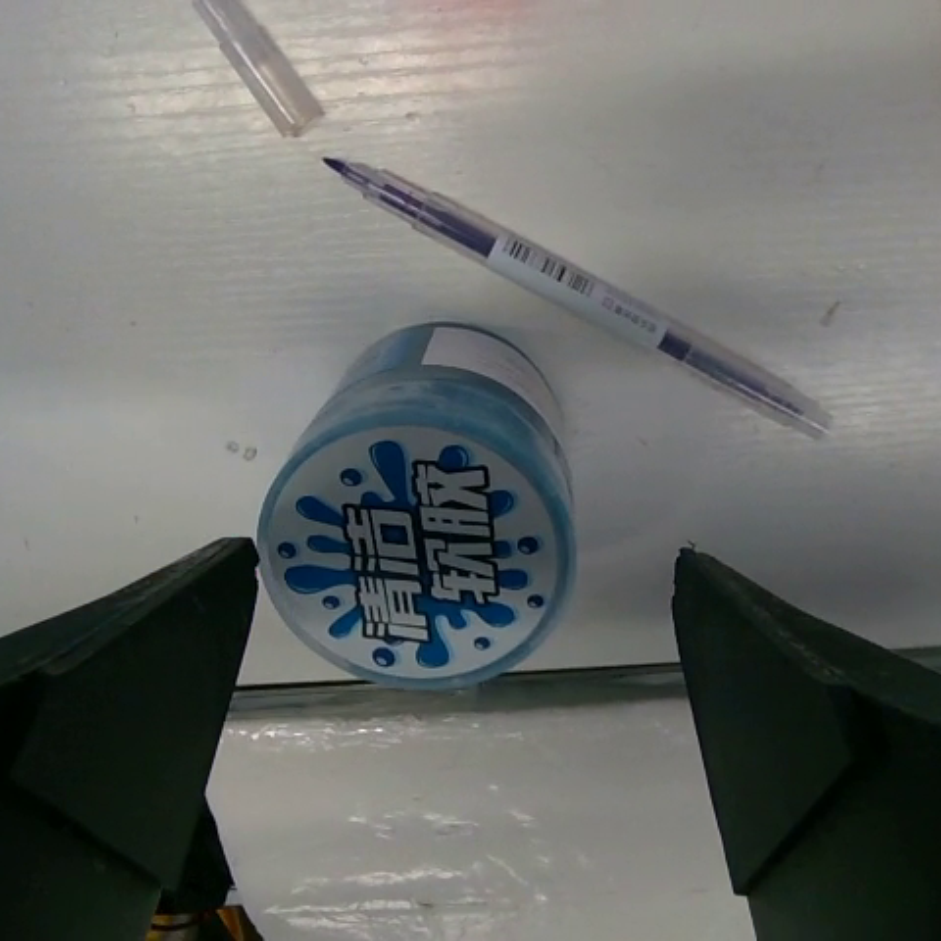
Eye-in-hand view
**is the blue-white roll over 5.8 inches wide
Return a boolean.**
False

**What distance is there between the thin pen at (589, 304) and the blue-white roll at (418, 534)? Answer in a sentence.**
A straight line from the thin pen to the blue-white roll would be 3.2 inches long.

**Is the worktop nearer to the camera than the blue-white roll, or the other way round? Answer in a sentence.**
Of the blue-white roll and the worktop, nearest the camera position is the blue-white roll.

